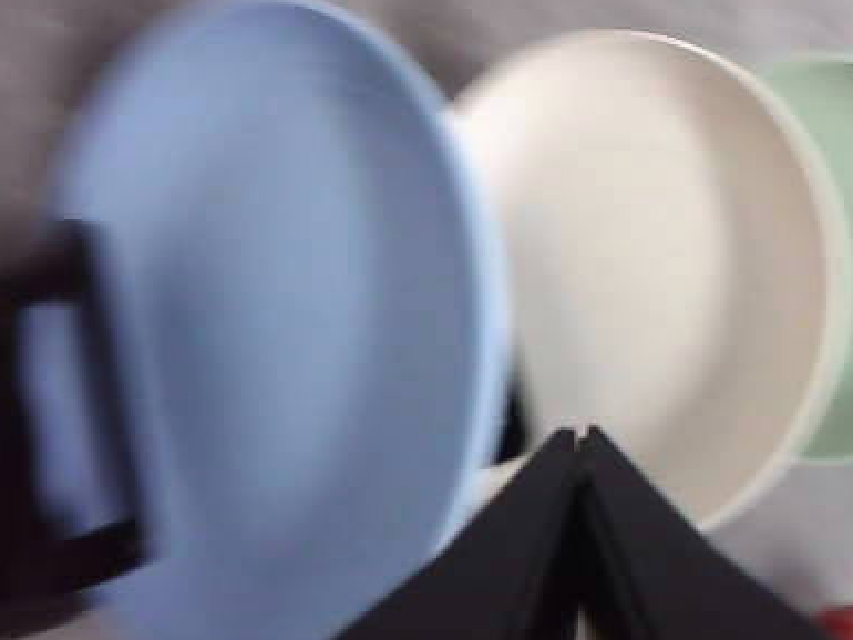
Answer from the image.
lateral gap to the blue plate seen at x=275, y=311 (centimetres; count right as positive):
-9.6
tool tip to the blue plate seen at x=275, y=311 along axis (centimetres):
18.5
